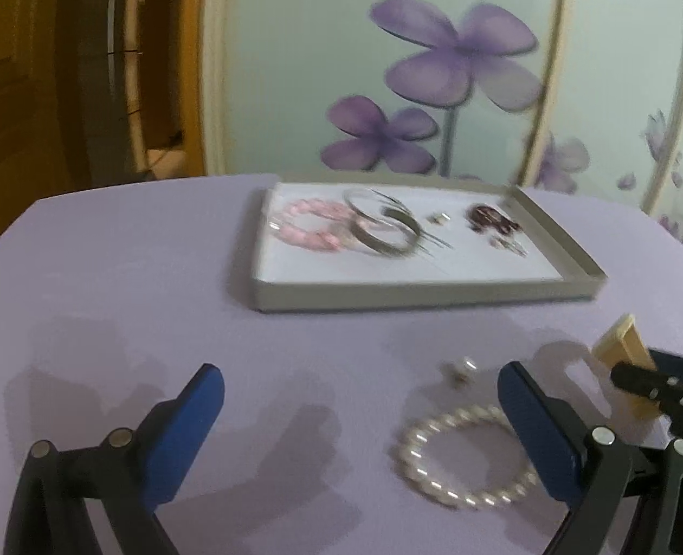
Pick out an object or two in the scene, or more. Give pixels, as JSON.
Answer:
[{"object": "white pearl bracelet", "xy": [464, 457]}]

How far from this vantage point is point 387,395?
17.3 centimetres

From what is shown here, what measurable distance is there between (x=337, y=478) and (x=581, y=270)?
28.8 cm

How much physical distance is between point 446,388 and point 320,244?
15.4 centimetres

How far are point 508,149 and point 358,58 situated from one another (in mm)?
459

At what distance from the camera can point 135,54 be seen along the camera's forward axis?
5.785 feet

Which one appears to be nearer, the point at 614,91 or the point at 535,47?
the point at 535,47

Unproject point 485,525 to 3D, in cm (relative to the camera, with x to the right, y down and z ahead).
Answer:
(6.5, 11.7, 11.3)

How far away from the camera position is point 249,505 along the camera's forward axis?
0.12 meters

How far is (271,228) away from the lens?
0.28 meters

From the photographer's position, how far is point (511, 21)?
1.756 ft

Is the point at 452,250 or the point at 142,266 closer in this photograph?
the point at 142,266

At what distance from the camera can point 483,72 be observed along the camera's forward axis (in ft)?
2.05

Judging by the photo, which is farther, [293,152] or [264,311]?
[293,152]

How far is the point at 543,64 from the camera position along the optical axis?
0.60 meters

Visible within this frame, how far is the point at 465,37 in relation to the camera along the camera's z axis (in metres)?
0.57

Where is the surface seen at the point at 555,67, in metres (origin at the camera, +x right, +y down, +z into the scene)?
(0.540, -0.543, 0.594)

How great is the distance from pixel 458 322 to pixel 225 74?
669 mm
